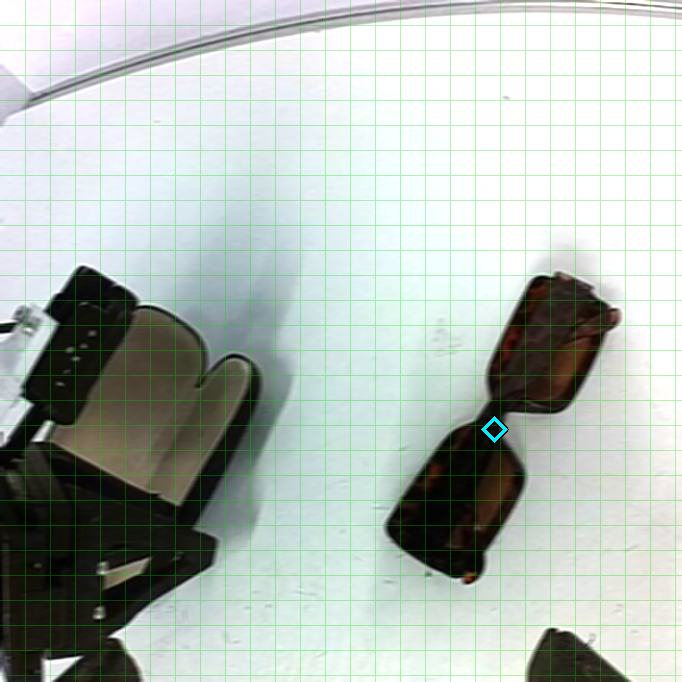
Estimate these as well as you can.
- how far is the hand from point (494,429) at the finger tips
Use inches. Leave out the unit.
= 5.9
